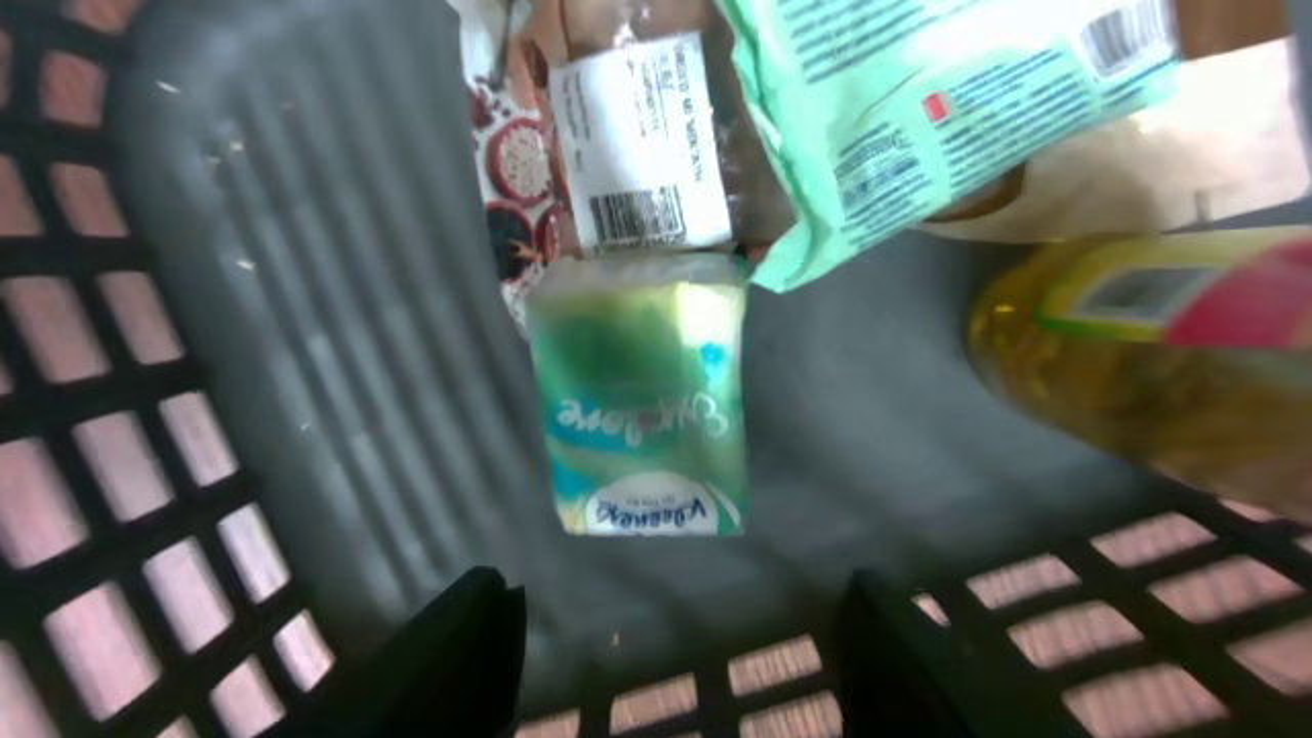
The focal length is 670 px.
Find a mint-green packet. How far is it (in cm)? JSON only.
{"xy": [925, 113], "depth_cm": 13.7}
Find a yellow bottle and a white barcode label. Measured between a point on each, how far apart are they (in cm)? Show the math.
Yellow bottle: pixel (1149, 337), depth ≈ 12.4 cm
White barcode label: pixel (640, 152), depth ≈ 15.5 cm
Difference in the image plane ≈ 10.6 cm
Depth difference = 15.5 - 12.4 = 3.1 cm
Distance = √(difference in the image plane² + depth difference²) = √(10.6² + 3.1²) = 11.0 cm
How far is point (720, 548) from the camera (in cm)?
20.7
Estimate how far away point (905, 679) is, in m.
0.069
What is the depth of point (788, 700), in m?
0.171
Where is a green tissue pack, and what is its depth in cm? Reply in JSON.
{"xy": [640, 400], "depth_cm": 15.8}
